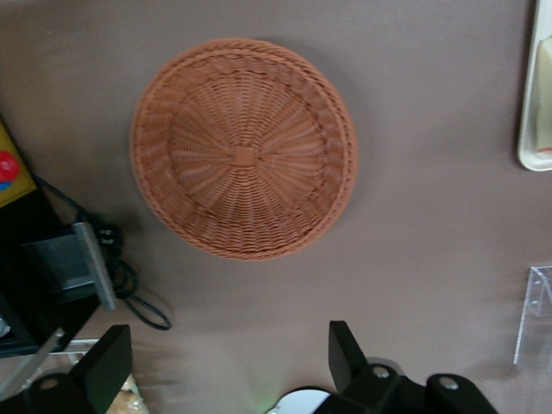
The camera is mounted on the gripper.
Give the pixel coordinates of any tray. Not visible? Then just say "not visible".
(530, 146)
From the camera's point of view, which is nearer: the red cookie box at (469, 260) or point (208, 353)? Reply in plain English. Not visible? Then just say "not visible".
not visible
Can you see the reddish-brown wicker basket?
Yes
